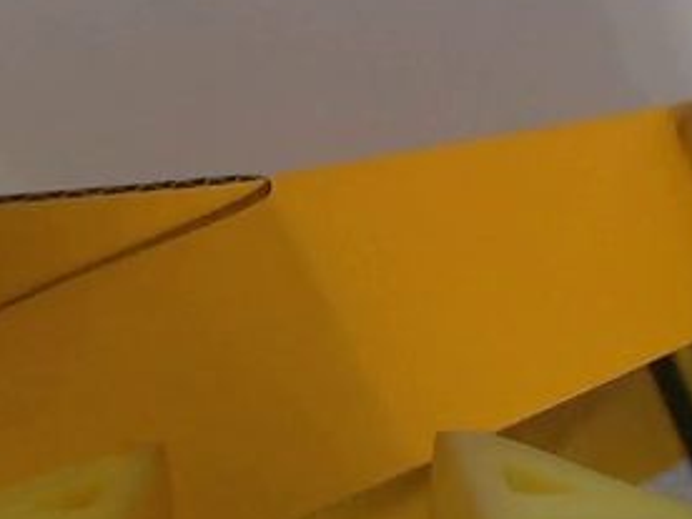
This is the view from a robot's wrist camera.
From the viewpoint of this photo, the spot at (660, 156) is 6.4 in away.
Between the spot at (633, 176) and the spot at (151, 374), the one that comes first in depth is the spot at (151, 374).
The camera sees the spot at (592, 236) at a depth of 5.9 in.
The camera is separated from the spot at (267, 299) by 4.8 in.
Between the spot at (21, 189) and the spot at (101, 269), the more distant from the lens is the spot at (21, 189).
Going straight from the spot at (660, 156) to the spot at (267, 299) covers 3.0 in.
